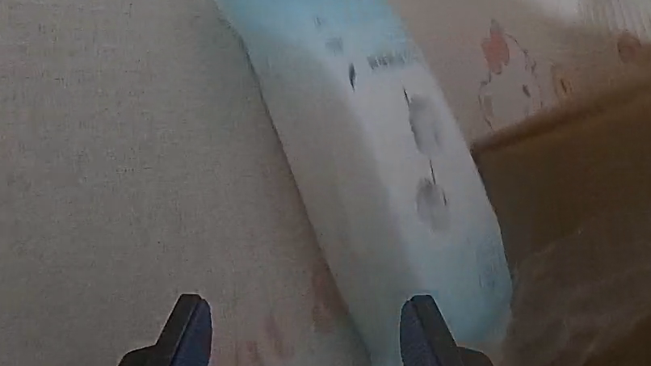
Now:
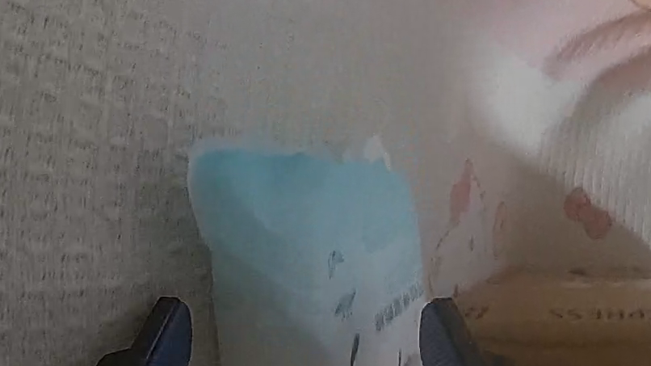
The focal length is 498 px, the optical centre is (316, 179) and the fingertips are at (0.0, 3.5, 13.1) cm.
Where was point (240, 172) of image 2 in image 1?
out of view
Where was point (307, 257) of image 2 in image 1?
[298, 19]
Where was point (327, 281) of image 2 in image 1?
[317, 31]
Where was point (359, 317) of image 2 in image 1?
[350, 55]
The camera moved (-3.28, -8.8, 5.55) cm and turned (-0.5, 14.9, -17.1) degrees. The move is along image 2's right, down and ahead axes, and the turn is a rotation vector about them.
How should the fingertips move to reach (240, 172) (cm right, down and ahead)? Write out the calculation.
In image 1: out of view, so can't triangulate
Estimated depth ≈ 11.3 cm
Right of the camera = (x - centre x) · depth / focal length = (240 - 316) · 11.3 / 498 = -1.7 cm
Down from the camera = (y - centre y) · depth / focal length = (172 - 179) · 11.3 / 498 = -0.2 cm
Offset = (right, down, depth) - fingertips = (-1.7, -0.2, 11.3) - (0.0, 3.5, 13.1) = (-1.7, -3.7, -1.8) cm
Between the fingers? no
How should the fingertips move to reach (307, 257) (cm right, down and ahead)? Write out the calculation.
In image 1: (298, 19)
Lens distortion: small
With the camera's turn undone = (298, 19) rotated by (0.5, -14.9, 17.1) degrees = (217, -9)
Disparity in y = -9 - 257 = -266 px
Pixels from centre = -9 - 179 = -188 px
Depth = (focal length · move down - pixels from centre · move ahead) / disparity = (498 · (-8.8) - (-188) · 5.55) / (-266) = (-4382.4 - (-1043.4)) / (-266) = -3339 / (-266) = 12.6 cm
Right of the camera = (x - centre x) · depth / focal length = (307 - 316) · 12.6 / 498 = -0.2 cm
Down from the camera = (y - centre y) · depth / focal length = (257 - 179) · 12.6 / 498 = 2.0 cm
Offset = (right, down, depth) - fingertips = (-0.2, 2.0, 12.6) - (0.0, 3.5, 13.1) = (-0.2, -1.5, -0.5) cm
Between the fingers? maybe
